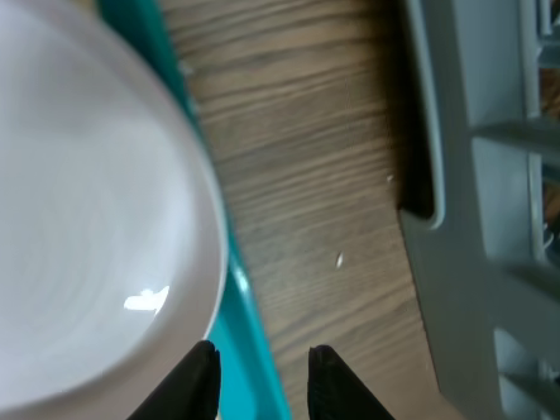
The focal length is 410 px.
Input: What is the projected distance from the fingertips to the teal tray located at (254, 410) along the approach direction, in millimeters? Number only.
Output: 79
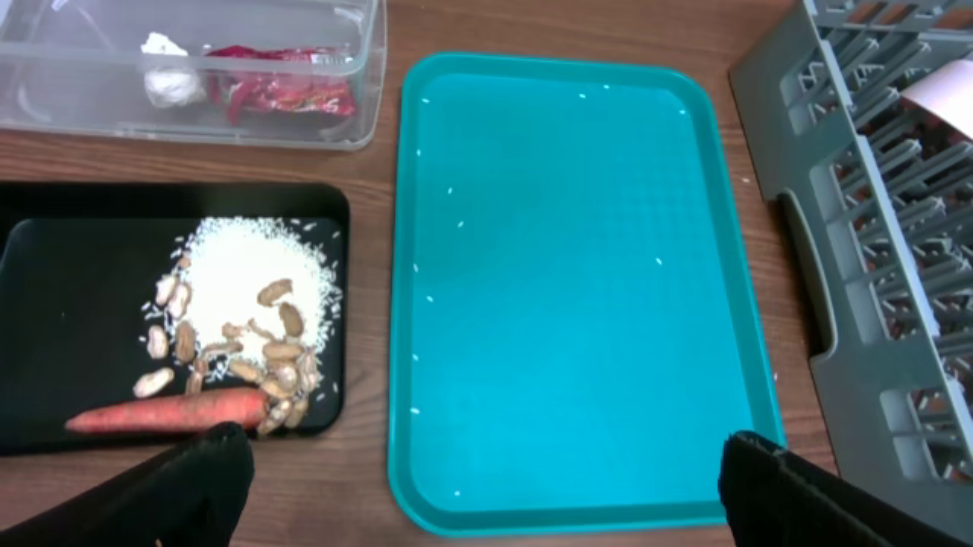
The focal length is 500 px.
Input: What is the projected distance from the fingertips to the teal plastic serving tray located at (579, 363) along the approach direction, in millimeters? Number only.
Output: 251
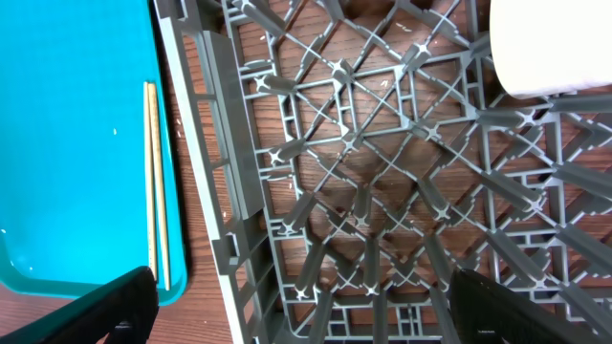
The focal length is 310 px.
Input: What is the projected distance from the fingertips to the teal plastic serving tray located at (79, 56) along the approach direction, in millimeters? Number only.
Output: 291
